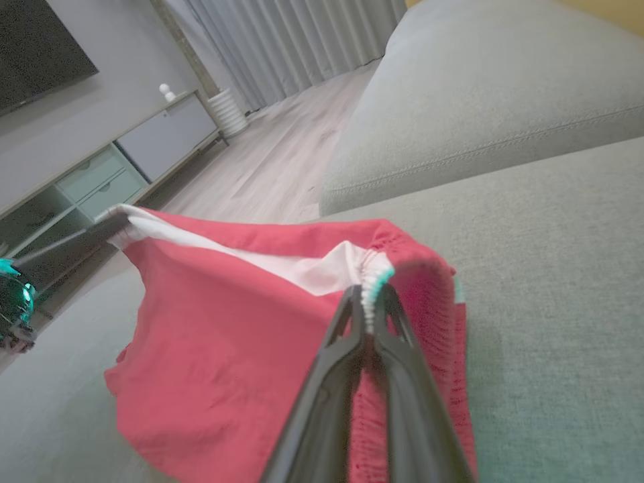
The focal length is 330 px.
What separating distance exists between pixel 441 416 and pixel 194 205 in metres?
2.208

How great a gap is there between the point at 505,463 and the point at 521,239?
14.1 cm

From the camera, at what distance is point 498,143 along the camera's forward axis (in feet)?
1.359

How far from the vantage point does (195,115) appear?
281.7cm

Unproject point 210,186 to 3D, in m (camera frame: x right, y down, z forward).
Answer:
(-0.706, -0.351, 2.268)

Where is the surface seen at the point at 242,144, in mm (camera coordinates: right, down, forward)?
(-636, -784, 2862)

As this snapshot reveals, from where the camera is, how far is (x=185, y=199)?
2311 mm

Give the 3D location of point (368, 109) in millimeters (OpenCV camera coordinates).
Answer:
(98, -272, 698)

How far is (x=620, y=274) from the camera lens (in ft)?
0.509

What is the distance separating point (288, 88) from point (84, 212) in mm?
2475

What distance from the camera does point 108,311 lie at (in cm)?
45.0

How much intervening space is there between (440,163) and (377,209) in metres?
0.164

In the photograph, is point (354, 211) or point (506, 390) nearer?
point (506, 390)

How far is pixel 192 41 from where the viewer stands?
3.304 metres

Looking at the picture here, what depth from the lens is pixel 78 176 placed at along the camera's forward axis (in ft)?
6.509

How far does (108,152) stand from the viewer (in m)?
2.151

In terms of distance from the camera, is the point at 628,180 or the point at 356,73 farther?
the point at 356,73

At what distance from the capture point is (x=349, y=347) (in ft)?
0.257

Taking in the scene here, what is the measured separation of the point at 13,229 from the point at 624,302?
2.455 metres

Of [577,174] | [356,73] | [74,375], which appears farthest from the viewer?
[356,73]

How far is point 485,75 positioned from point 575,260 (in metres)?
0.459

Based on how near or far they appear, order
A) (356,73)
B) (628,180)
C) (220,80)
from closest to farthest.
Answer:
(628,180) < (356,73) < (220,80)
